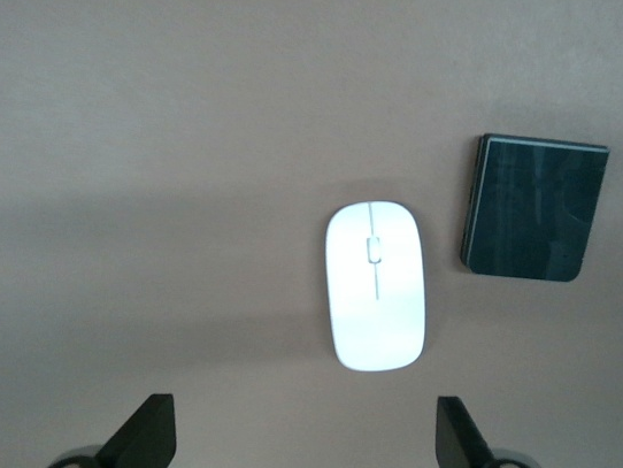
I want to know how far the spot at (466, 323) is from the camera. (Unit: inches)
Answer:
About 11.8 in.
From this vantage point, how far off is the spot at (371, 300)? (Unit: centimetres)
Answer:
About 28.6 cm.
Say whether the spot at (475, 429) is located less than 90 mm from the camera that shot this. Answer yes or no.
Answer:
No.
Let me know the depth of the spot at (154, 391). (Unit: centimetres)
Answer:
About 32.2 cm.
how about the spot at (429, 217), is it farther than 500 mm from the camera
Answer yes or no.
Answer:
No.
